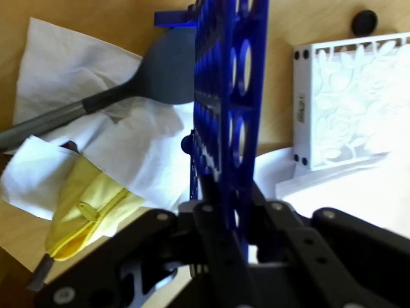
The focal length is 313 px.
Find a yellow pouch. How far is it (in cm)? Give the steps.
Location: (73, 214)
Edges: (54, 260), (112, 179)
Span in the image = √((112 − 54)² + (260 − 179)²) = 100 px
True span ≈ 10.8 cm
Depth = focal length × true span ÷ span in the image = 313 × 10.8 ÷ 100 = 33.8 cm
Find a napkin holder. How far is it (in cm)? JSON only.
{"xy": [348, 103], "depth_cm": 40.1}
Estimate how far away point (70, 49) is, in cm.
35.4
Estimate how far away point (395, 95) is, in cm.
40.8
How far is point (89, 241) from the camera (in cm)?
35.2
